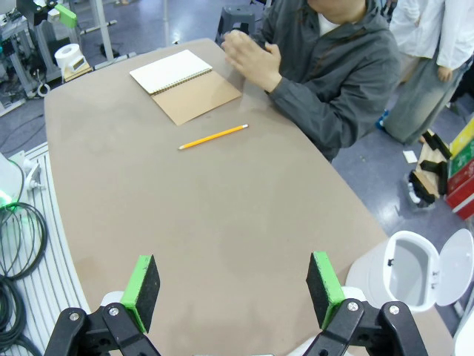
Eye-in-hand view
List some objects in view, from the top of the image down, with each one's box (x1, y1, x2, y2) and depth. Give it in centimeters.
1. dark plastic stool: [216, 5, 256, 44]; 185.7 cm
2. white tape roll: [55, 44, 82, 75]; 145.8 cm
3. spiral notebook: [130, 50, 241, 125]; 70.3 cm
4. yellow box: [450, 117, 474, 159]; 183.6 cm
5. green box: [449, 139, 474, 177]; 170.5 cm
6. red box: [447, 159, 474, 195]; 152.9 cm
7. red box: [446, 177, 474, 209]; 156.2 cm
8. white trash bin: [345, 229, 474, 313]; 42.7 cm

